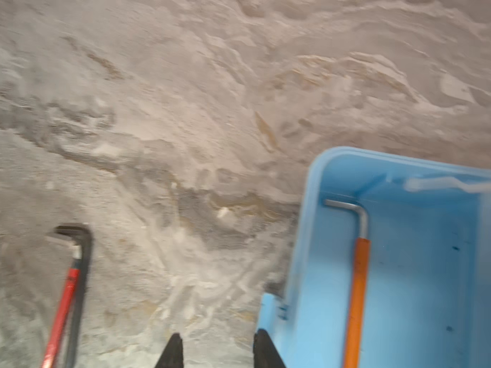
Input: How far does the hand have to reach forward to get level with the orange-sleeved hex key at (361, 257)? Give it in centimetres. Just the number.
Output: 10.9
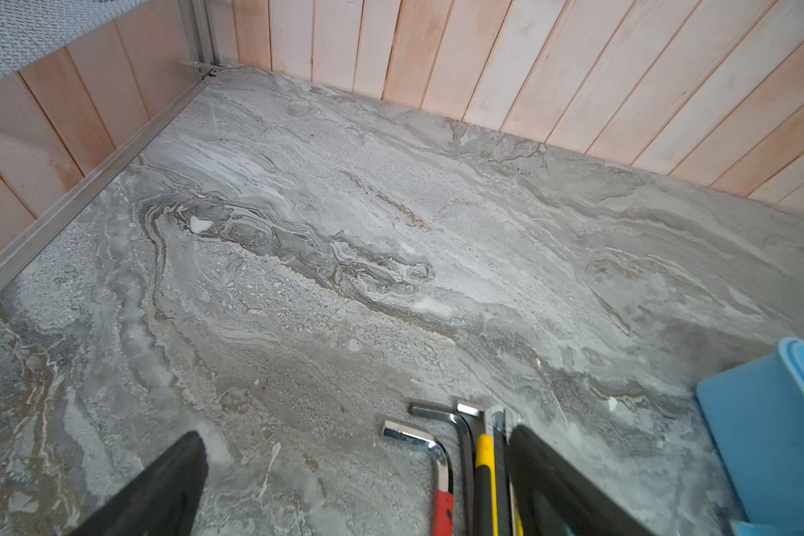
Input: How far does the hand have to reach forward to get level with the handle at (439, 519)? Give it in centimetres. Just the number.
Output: 4.1
